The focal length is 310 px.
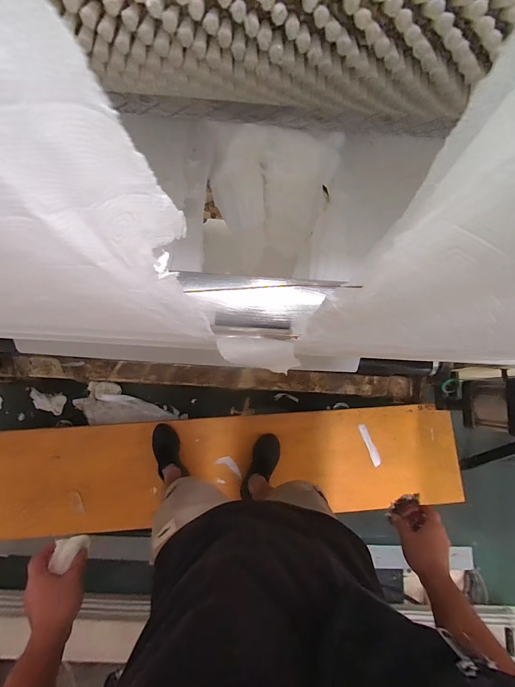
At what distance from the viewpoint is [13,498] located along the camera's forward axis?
1269mm

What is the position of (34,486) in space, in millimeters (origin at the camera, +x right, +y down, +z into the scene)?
(-925, 592, 1293)

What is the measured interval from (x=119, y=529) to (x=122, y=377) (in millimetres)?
663

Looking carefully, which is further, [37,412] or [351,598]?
[37,412]

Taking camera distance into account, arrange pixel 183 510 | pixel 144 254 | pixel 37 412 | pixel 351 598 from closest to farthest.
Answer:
pixel 144 254
pixel 351 598
pixel 183 510
pixel 37 412

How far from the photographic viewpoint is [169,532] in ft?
2.135

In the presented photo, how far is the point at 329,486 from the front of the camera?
1.344m

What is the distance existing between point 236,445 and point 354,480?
0.536 metres

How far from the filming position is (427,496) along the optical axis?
132.6 cm

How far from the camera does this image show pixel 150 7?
157mm

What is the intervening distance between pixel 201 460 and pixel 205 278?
115.4 centimetres

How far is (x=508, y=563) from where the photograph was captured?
1706 mm

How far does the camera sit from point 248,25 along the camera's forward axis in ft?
0.535

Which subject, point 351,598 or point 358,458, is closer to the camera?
point 351,598

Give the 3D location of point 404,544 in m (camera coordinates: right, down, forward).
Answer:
(0.280, 0.381, 0.592)

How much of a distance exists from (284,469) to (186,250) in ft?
3.855

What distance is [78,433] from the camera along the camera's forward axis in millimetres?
1383

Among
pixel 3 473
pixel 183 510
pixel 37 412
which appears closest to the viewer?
pixel 183 510

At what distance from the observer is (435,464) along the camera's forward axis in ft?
4.496

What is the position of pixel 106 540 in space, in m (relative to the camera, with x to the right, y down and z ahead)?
(-0.637, 0.833, 1.317)

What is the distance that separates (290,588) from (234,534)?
14.9 cm

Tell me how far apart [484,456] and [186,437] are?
142.5 cm

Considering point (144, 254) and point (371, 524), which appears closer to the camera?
point (144, 254)
